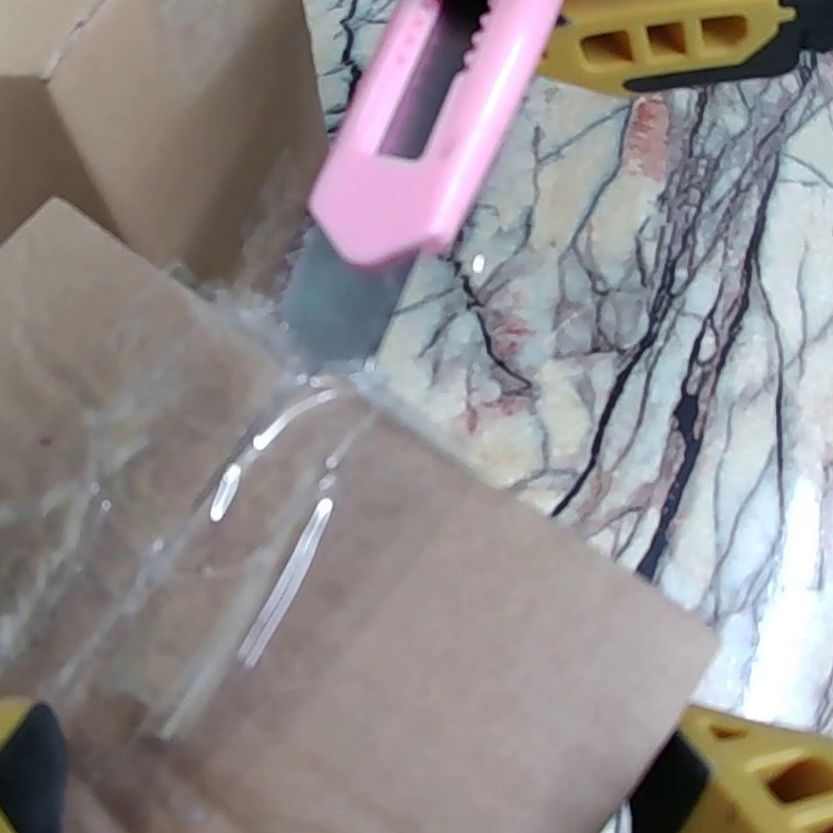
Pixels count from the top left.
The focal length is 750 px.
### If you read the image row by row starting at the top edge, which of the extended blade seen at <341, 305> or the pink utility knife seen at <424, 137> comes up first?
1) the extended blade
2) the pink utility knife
2

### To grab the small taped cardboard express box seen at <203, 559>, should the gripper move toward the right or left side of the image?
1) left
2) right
1

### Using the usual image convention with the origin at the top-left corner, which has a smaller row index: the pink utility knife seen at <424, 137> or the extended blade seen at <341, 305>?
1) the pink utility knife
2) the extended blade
1

